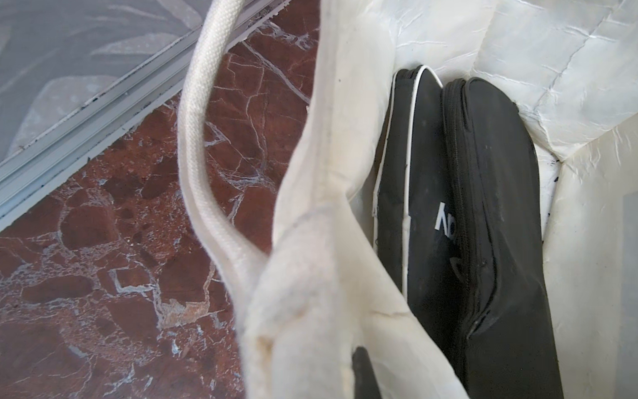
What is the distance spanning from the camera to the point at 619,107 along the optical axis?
0.188m

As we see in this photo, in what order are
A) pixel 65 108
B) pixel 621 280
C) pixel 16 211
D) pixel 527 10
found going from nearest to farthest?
1. pixel 527 10
2. pixel 621 280
3. pixel 16 211
4. pixel 65 108

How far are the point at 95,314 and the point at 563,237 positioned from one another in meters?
0.381

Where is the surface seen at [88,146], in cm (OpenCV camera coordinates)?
(-20.1, -4.4, 27.1)

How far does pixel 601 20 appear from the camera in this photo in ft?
0.507

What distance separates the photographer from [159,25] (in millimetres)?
321

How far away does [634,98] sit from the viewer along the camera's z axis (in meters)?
0.177

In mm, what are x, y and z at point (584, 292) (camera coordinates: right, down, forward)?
(217, 71, 204)

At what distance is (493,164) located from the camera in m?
0.179

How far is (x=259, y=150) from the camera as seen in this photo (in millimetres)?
273

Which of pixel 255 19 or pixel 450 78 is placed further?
pixel 255 19

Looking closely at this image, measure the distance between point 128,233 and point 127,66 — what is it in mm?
186

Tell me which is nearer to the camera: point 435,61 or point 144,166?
point 435,61

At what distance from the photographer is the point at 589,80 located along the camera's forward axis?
0.188 meters

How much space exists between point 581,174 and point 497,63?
0.126 m

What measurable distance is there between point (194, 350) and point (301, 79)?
25.4 cm

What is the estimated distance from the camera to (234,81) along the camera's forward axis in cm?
29.1

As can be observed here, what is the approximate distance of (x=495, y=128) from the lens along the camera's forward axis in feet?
0.623

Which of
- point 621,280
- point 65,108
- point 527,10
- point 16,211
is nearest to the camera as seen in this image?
point 527,10

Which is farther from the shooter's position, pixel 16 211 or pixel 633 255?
pixel 16 211

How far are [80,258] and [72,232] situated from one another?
2.0 cm

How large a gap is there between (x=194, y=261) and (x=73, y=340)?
86 millimetres

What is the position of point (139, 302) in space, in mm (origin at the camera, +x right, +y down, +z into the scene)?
(-132, 72, 222)
